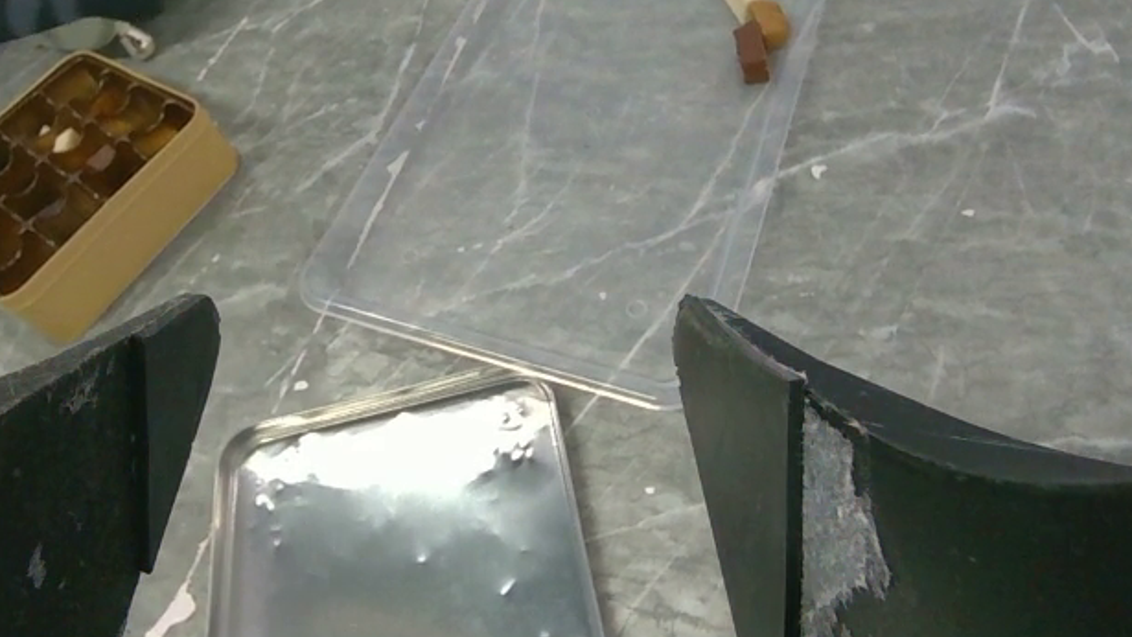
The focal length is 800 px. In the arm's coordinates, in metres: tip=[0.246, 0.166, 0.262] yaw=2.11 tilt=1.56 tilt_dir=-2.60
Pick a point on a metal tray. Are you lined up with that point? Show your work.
Metal tray: pixel (398, 514)
Spot straight below the gripper: (635, 627)
Offset right in the image ≈ -0.109 m
Offset up in the image ≈ 0.057 m
Image right, in the arm's axes = (cos(yaw), sin(yaw)) = (cos(2.11), sin(2.11)) = (-0.513, 0.858)
Image up, in the arm's axes = (-sin(yaw), cos(yaw)) = (-0.858, -0.513)
Move = offset right × image right + offset up × image up = -0.109 × (-0.513, 0.858) + 0.057 × (-0.858, -0.513) = (0.007, -0.123) m
Goal = tip + move = (0.246, 0.166) + (0.007, -0.123) = (0.253, 0.043) m
Length of the move = √(0.007² + (-0.123)²) = 0.123 m
Lined up (within 0.02 m)? 0.123 ≥ 0.02, so no
